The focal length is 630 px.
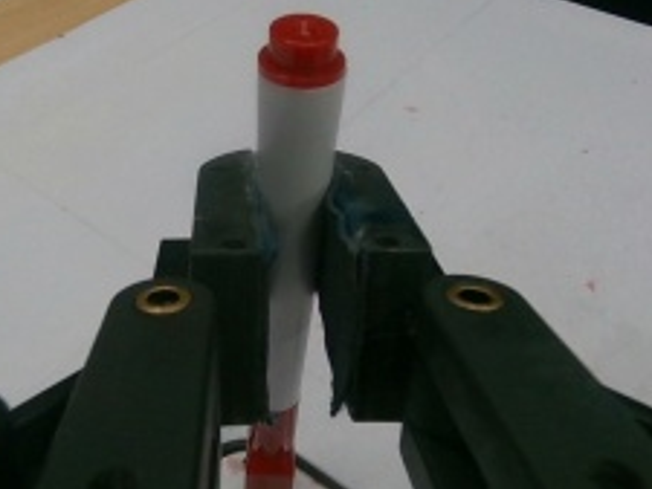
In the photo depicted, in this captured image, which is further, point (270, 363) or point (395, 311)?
point (270, 363)

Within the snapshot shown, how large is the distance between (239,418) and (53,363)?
0.12m

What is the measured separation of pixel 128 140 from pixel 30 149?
3.9cm

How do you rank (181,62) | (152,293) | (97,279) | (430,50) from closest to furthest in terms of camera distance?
(152,293), (97,279), (181,62), (430,50)

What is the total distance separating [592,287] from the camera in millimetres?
218

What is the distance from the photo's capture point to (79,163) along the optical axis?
0.780ft

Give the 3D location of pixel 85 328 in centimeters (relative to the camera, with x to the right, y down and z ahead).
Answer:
(-7.4, 2.6, 18.6)

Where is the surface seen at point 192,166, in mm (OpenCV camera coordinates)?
(-53, -31, 243)

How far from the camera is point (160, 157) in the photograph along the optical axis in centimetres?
24.5

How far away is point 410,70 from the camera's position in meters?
0.30

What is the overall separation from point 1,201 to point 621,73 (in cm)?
28.2

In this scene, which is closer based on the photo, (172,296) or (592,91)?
(172,296)

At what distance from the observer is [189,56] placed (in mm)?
297

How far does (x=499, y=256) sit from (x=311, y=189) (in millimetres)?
143

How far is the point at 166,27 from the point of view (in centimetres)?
31.3

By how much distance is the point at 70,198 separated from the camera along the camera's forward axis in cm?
22.5

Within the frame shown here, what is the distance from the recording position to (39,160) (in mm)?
237

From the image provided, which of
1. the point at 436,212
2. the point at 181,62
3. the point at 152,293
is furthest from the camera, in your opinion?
the point at 181,62

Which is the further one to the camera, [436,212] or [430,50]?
[430,50]

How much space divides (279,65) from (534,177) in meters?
0.19

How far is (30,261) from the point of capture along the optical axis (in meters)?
0.20

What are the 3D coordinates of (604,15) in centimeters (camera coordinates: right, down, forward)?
(14.6, -12.2, 35.2)

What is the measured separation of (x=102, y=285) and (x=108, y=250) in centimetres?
1.6
